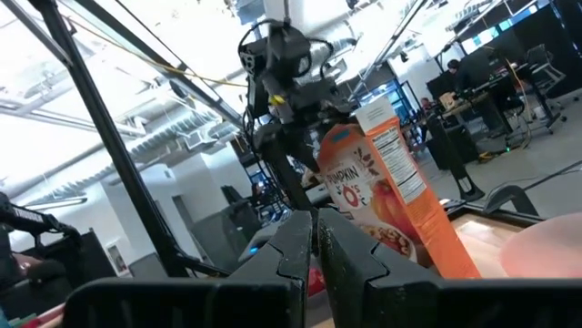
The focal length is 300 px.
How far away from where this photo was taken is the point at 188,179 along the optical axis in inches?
207.74

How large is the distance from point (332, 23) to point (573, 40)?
354.2 cm

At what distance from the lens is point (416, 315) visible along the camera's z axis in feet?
0.140

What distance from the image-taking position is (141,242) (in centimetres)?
477.7

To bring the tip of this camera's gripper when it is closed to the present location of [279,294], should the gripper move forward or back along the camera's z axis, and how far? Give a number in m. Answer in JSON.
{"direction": "back", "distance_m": 0.073}

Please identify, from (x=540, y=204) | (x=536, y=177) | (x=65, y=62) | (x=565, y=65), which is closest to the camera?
(x=65, y=62)

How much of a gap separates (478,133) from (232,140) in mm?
4224

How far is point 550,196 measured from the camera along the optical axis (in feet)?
7.927

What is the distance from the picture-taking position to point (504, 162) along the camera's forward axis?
12.396ft

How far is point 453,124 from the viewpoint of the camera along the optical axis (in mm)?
4951

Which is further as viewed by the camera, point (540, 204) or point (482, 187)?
point (482, 187)

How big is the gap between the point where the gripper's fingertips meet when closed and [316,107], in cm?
39.1

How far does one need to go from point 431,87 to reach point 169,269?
5583 mm

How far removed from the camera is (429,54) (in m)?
5.359

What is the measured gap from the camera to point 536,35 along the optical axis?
439.8cm

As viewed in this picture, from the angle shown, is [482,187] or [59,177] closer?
[482,187]

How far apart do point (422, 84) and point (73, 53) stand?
563.8 centimetres

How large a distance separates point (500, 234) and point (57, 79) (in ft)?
12.146

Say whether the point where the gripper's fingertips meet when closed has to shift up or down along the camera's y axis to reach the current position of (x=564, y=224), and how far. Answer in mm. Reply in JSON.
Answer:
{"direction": "down", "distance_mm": 62}

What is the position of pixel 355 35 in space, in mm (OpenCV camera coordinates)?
(1121, -2177, 4891)

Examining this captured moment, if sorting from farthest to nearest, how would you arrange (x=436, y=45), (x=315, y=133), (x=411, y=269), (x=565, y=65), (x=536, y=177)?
(x=436, y=45), (x=565, y=65), (x=536, y=177), (x=315, y=133), (x=411, y=269)

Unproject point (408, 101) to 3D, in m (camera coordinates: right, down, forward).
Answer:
(2.202, -1.179, 5.339)

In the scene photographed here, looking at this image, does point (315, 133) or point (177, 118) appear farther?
point (177, 118)

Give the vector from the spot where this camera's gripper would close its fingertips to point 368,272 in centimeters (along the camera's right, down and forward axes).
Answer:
(0.6, 0.4, -4.8)

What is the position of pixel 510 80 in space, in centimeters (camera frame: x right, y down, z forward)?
(335.9, -129.0, 438.0)

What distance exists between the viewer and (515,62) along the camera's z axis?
175.03 inches

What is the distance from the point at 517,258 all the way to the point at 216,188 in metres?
5.132
